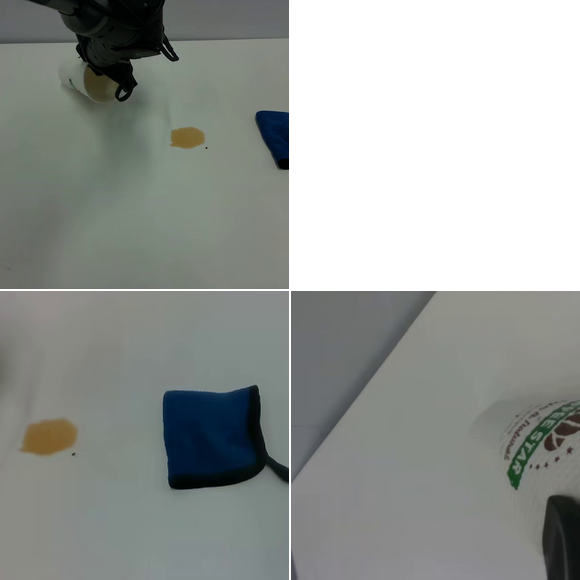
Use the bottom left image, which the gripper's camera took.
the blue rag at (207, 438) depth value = 583mm
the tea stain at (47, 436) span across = 58mm
